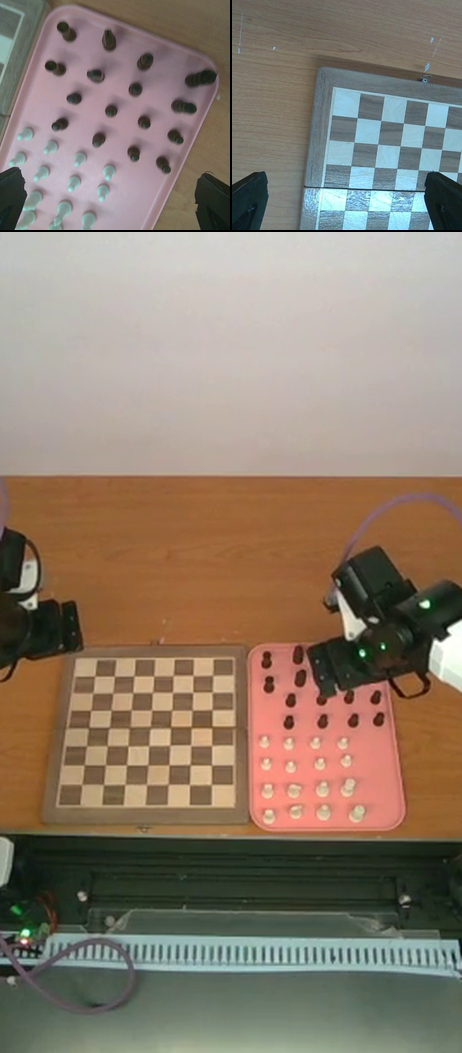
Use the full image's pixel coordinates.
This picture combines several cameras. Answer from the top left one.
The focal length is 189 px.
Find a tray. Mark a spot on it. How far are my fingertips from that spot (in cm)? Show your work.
Where the fingertips would meet: at (111, 181), depth ≈ 9.5 cm
Tray: at (181, 158), depth ≈ 23.4 cm
Forward = object depth - fingertip depth = 23.4 - 9.5 = 13.9 cm
Right of the fingertips ≈ 8.9 cm
Down from the fingertips ≈ 2.1 cm
Total distance = sqrt(forward^2 + right^2 + down^2) = sqrt(13.9^2 + 8.9^2 + 2.1^2) = 16.6 cm
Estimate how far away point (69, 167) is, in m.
0.247
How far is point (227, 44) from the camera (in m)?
0.224
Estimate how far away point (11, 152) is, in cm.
25.0
